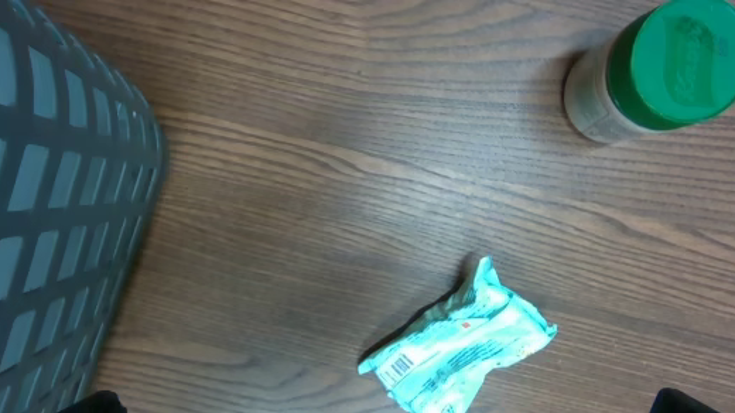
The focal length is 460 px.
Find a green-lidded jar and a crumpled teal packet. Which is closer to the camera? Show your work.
Green-lidded jar: at (667, 71), depth ≈ 23.8 cm
Crumpled teal packet: at (460, 352), depth ≈ 31.7 cm
Comparison: 23.8 < 31.7
Closer to the camera: green-lidded jar
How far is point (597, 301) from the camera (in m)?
0.339
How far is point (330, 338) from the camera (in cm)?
34.0
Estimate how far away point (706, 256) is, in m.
0.336
